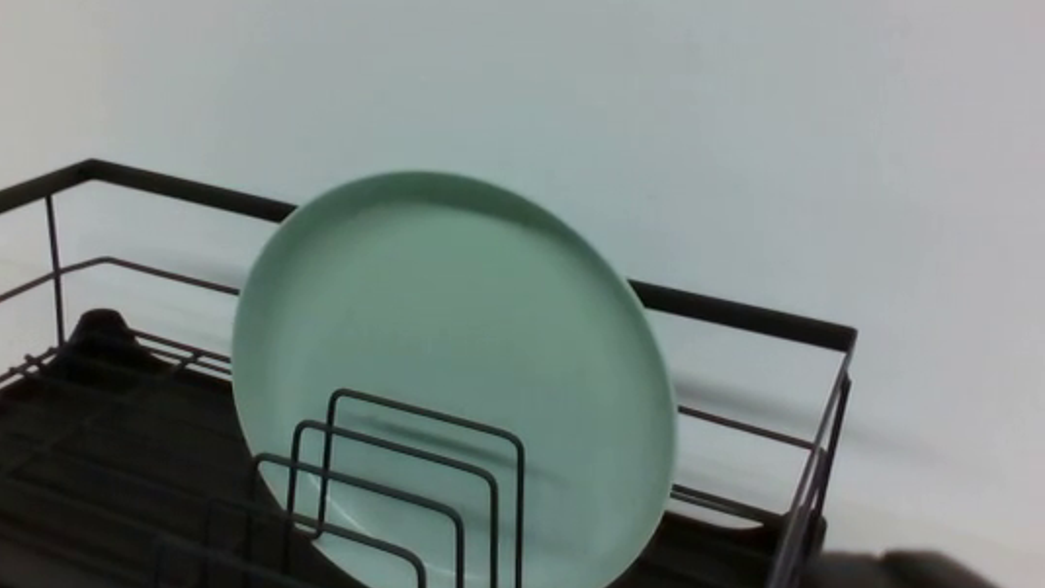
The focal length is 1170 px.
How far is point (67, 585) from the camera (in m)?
0.305
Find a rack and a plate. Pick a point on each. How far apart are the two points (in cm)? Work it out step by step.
Rack: at (53, 567), depth ≈ 30.9 cm
Plate: at (434, 292), depth ≈ 43.5 cm
Offset in the image plane ≈ 12.7 cm
Depth offset = 43.5 - 30.9 = 12.6 cm
Straight-line distance = √(offset in the image plane² + depth offset²) = √(12.7² + 12.6²) = 17.9 cm
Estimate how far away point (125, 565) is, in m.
0.482
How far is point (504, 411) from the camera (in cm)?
44.1
